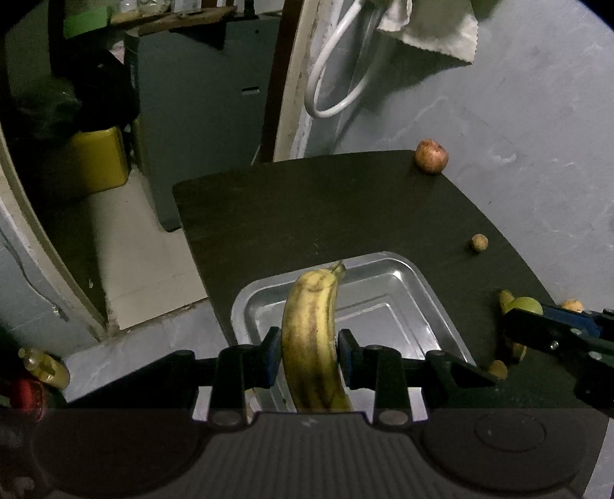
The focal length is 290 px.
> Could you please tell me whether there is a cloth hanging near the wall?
Yes, a light-coloured cloth is hanging near the wall.
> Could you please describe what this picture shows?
A black gripper holds a yellow banana with dark marks over a metal tray on a dark table, with a few small round items nearby and a doorway to another area on the left.
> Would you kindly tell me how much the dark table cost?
Sorry, the photo can't show its price.
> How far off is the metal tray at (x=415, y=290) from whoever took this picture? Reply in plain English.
Its depth is about 11.7 inches.
